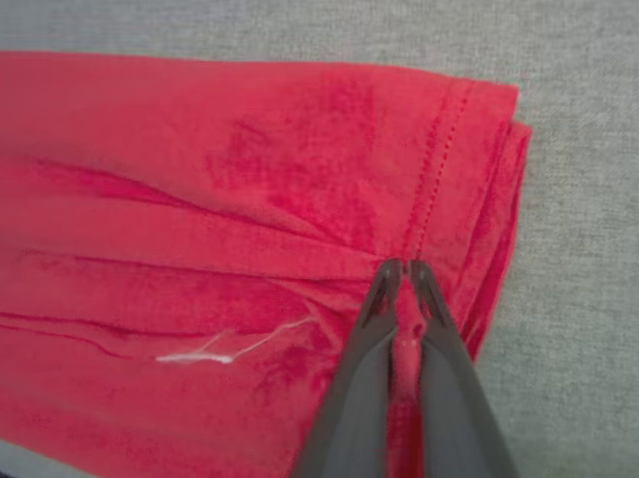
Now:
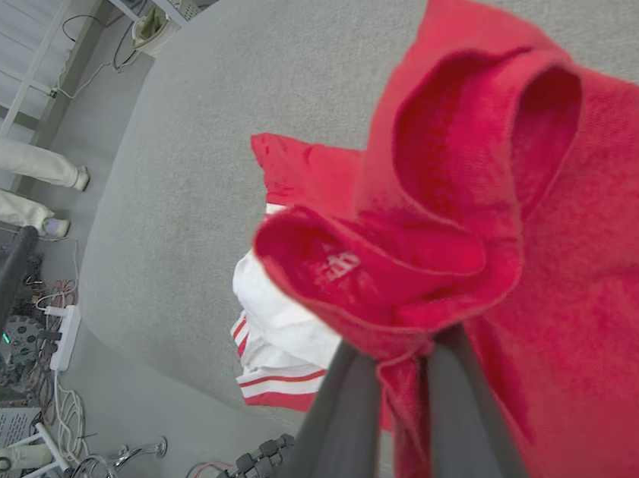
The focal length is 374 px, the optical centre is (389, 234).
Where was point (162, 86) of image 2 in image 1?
out of view
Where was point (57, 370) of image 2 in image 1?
out of view
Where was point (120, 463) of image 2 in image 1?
out of view
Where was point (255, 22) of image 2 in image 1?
out of view
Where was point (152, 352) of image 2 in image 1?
out of view
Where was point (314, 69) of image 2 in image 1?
out of view
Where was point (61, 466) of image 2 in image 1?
out of view
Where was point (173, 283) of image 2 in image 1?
out of view
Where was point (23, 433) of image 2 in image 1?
out of view
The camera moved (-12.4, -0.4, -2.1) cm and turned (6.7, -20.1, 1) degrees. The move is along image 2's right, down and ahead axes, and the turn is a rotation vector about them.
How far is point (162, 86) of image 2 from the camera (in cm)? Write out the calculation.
In image 1: out of view, so can't triangulate
Estimated depth ≈ 53.3 cm
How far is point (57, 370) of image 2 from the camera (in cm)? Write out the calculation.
In image 1: out of view, so can't triangulate
Estimated depth ≈ 159.6 cm
